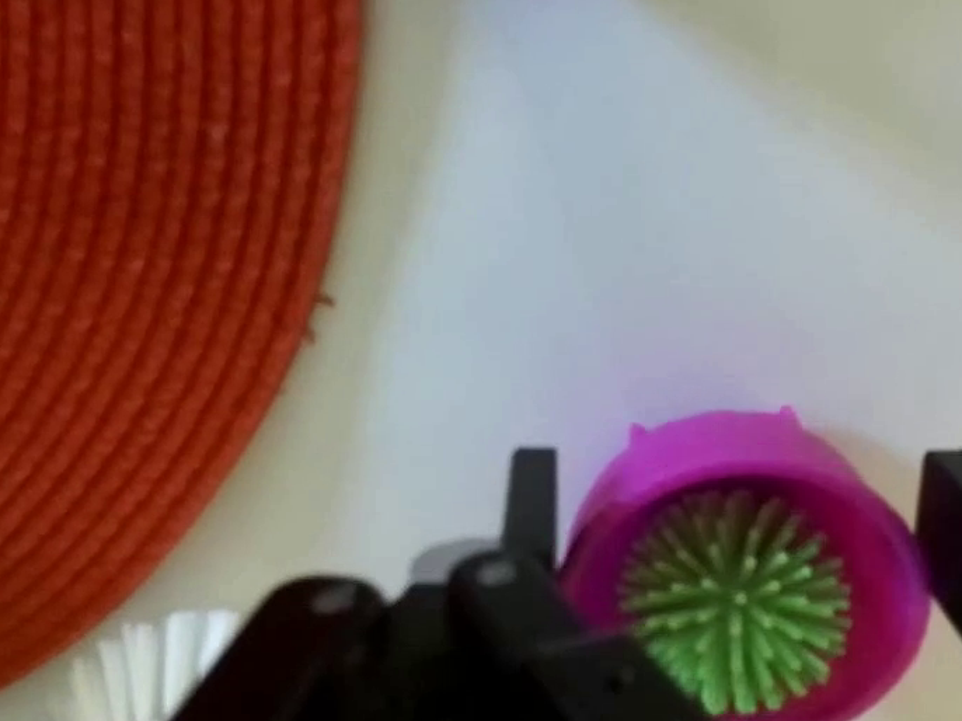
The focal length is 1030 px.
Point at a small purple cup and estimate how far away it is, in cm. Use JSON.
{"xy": [731, 446], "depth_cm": 17.1}
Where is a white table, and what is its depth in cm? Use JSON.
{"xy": [809, 194], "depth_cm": 18.0}
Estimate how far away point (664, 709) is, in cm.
9.1
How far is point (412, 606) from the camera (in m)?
0.12
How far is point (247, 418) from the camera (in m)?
0.20
